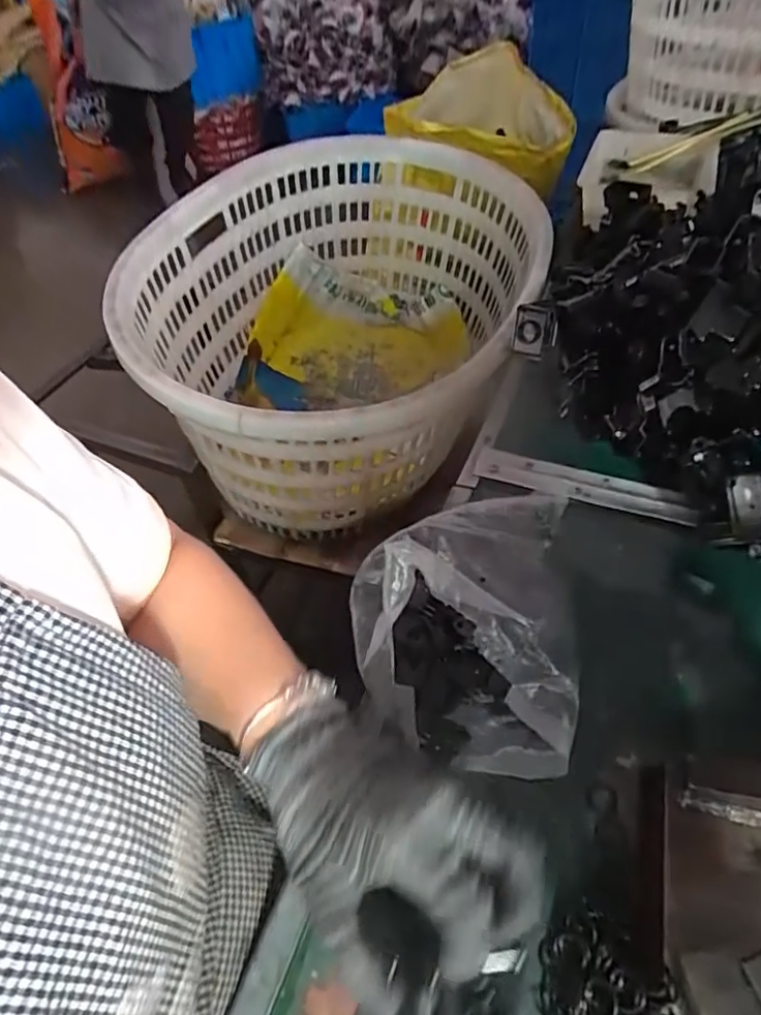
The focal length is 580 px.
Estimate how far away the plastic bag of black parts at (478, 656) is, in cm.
40.3
